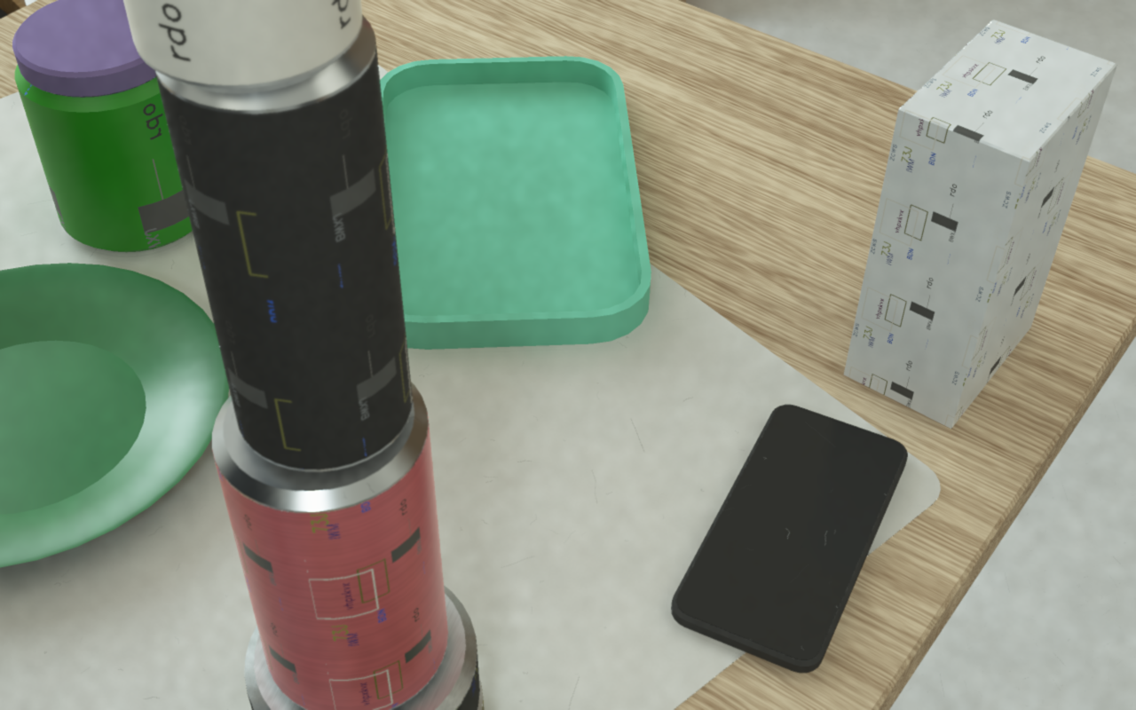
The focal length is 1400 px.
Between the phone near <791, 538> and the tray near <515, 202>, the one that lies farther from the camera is the tray.
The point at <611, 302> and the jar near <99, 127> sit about 278mm from each other.
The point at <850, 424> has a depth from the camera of 679mm.
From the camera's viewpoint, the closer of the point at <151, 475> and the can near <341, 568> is the can near <341, 568>.
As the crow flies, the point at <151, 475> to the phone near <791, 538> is 293mm.
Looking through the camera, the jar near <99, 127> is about 712mm away.
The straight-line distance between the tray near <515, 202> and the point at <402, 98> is 128mm.
